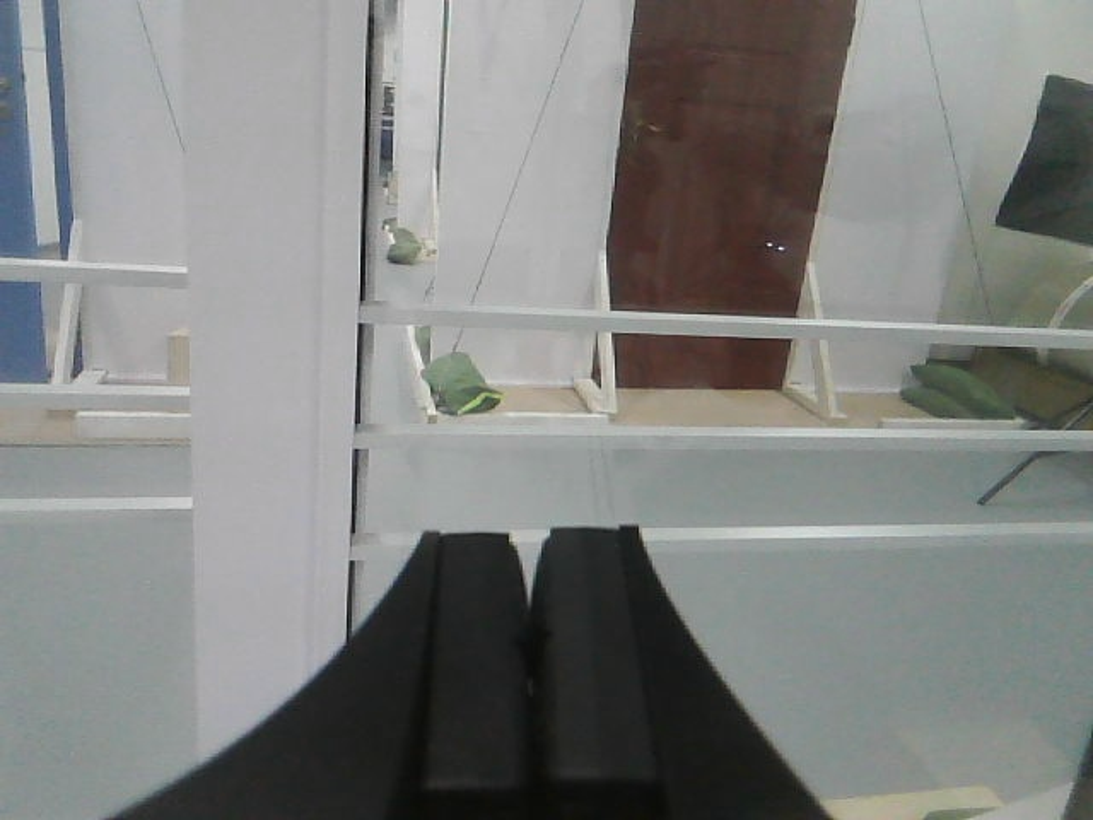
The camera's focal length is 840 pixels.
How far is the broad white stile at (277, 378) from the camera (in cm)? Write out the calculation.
True size ≈ 7.8 cm
Endpoints: (192, 378), (354, 378)
Apparent size = 354 - 192 = 162 px
Distance from the camera = focal length · true size / apparent size = 840 · 7.8 / 162 = 40.4 cm
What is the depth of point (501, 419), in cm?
47.2
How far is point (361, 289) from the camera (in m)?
0.43
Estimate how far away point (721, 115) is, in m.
0.47
